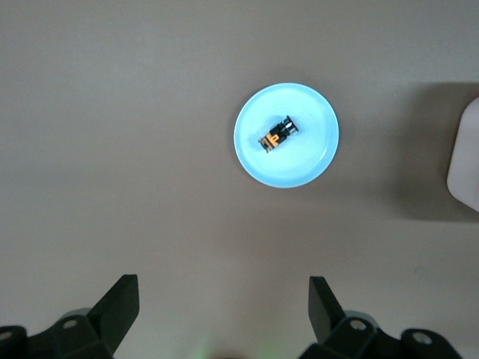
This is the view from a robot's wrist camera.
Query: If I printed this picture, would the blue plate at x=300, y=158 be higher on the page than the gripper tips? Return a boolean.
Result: True.
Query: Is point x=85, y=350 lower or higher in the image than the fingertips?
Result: Point x=85, y=350 is lower in the image.
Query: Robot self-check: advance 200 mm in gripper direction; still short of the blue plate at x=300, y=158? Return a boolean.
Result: True
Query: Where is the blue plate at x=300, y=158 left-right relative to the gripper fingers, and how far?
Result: Maybe 0.119 m right.
